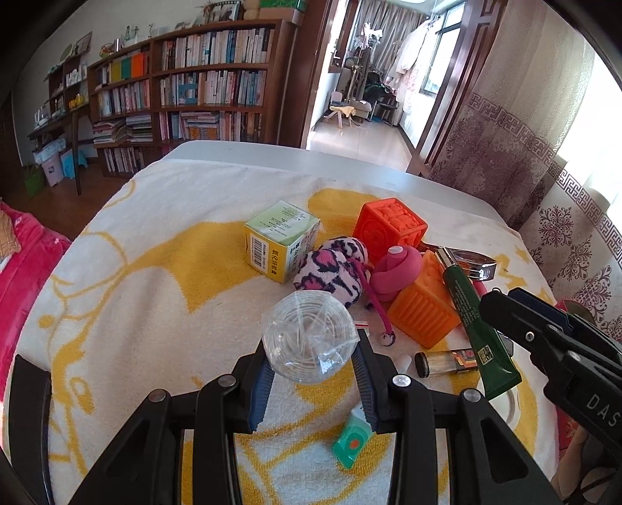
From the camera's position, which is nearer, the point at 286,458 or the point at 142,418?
the point at 142,418

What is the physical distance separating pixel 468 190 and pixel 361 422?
605 millimetres

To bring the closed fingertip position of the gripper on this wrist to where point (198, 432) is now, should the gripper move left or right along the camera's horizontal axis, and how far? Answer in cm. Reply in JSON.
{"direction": "left", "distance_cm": 3.3}

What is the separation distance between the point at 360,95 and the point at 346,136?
3.328 ft

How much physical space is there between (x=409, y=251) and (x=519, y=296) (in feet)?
0.31

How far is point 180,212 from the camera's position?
24.5cm

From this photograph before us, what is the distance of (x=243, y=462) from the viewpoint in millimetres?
107

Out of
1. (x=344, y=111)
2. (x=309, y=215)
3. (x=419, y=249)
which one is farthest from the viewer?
(x=344, y=111)

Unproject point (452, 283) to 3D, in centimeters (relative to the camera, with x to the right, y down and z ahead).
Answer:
(10.4, 0.8, 15.9)

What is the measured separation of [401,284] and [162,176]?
0.36 m

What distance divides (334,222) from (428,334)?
166mm

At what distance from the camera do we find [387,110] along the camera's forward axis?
345.2cm

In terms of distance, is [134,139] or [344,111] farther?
[344,111]

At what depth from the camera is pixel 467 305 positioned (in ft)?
0.46

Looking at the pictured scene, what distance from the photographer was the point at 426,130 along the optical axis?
1.17 m

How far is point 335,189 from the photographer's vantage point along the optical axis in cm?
33.8

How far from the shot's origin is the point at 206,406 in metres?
0.06

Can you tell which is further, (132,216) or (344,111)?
(344,111)

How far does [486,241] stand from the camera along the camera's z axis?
1.115ft

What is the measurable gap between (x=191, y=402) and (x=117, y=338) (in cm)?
12.9

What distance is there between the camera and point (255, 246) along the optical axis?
19.2 cm

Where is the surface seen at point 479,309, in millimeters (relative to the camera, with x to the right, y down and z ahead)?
(95, 20, 113)

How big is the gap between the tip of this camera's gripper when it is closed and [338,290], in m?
0.05

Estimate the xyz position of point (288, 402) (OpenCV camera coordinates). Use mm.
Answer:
(-17, 86, 142)

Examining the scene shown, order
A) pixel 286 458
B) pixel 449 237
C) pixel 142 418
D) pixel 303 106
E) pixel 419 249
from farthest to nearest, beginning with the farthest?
pixel 303 106 → pixel 449 237 → pixel 419 249 → pixel 286 458 → pixel 142 418

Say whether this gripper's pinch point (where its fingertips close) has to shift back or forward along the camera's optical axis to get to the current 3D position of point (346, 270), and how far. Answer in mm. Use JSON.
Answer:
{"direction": "forward", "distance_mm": 48}

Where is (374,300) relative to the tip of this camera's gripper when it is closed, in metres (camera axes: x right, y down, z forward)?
(0.046, -0.014, 0.048)
